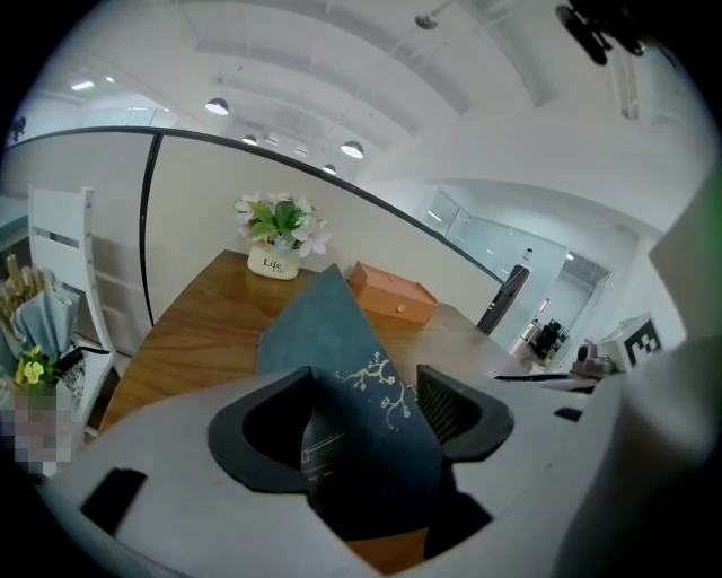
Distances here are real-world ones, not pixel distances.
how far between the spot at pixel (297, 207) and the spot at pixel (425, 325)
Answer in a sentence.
The real-world distance between the spot at pixel (297, 207) and the spot at pixel (425, 325) is approximately 0.460m.
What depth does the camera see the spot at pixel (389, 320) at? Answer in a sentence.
From the lens, the spot at pixel (389, 320) is about 0.423m away.
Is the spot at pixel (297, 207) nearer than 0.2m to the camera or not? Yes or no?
no
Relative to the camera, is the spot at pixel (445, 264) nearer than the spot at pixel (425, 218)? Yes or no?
yes
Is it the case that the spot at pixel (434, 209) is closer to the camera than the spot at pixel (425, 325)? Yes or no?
no
